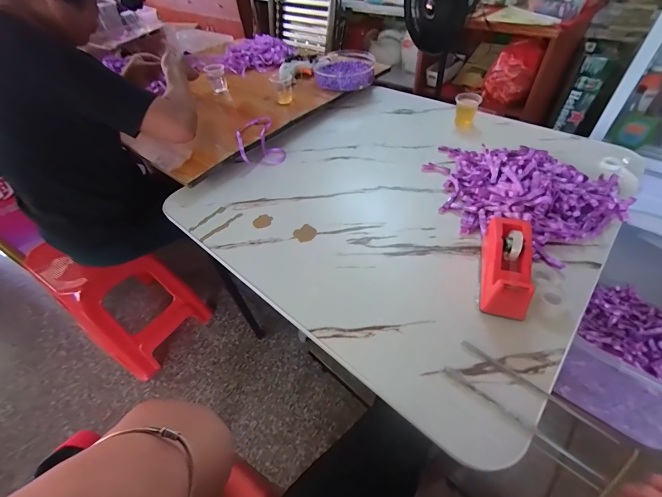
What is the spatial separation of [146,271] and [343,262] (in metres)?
0.920

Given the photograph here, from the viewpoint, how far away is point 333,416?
104.2 centimetres

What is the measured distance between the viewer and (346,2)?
2.034 m

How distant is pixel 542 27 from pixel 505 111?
364 mm

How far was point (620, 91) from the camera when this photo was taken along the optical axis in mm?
1208

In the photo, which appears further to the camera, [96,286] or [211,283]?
[211,283]

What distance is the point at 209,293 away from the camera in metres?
1.429

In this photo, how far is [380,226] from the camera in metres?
0.590

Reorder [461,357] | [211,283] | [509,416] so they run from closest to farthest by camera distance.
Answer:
[509,416] < [461,357] < [211,283]

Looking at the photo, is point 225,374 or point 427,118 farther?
point 225,374

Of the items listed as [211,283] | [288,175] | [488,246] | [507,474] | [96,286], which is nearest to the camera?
[488,246]

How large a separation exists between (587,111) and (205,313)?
214.4 cm

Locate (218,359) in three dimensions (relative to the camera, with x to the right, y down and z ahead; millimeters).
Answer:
(-454, 447, 1225)

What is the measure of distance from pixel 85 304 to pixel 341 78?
110.1 cm

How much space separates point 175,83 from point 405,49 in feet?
5.733

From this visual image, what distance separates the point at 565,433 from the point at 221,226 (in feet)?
3.960

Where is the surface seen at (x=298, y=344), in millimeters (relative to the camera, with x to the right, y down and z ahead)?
(-134, 391, 1235)

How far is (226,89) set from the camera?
3.481 feet

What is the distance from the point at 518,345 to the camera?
414 mm

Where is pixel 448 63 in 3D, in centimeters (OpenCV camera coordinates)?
(66.7, -104.8, 172.1)

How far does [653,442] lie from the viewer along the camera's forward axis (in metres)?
0.598

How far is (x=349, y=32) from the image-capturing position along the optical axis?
217.2cm
